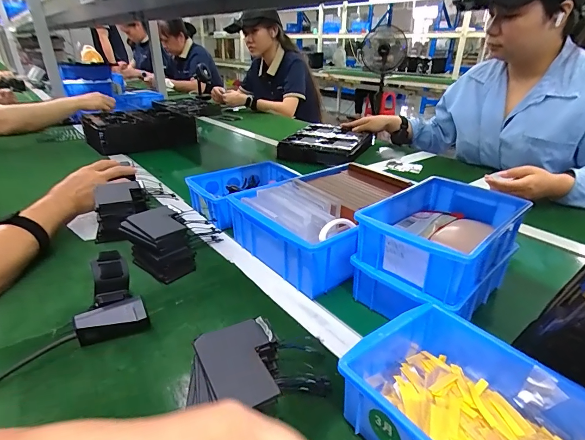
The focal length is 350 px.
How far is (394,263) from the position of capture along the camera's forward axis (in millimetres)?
382

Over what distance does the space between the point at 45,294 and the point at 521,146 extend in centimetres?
98.2

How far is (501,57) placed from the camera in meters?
0.880

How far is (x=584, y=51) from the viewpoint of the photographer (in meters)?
0.808

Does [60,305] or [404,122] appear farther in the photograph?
[404,122]

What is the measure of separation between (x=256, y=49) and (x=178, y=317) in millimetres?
1778

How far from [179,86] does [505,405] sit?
98.52 inches

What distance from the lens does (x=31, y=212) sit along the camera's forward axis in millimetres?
520

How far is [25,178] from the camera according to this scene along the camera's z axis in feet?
2.754

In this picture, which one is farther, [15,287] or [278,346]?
[15,287]

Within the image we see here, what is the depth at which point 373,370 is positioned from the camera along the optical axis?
0.306m

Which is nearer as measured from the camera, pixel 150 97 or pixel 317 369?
pixel 317 369

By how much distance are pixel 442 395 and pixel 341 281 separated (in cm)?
20.0

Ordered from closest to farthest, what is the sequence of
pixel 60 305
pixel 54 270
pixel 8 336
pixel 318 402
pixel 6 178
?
pixel 318 402
pixel 8 336
pixel 60 305
pixel 54 270
pixel 6 178

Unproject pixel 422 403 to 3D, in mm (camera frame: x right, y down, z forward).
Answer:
(105, 148, 282)

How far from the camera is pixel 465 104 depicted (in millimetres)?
998

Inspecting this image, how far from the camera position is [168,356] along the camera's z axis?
36.0 cm

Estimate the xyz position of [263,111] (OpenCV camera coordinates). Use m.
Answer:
(-0.139, -0.528, 1.700)

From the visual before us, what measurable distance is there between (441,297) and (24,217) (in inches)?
22.00

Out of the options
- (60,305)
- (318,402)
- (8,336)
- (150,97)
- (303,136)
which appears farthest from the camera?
(150,97)

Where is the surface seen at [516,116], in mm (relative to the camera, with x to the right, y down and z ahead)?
(550, -253, 859)

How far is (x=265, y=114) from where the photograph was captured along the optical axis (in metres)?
1.696

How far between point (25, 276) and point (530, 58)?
1089 mm
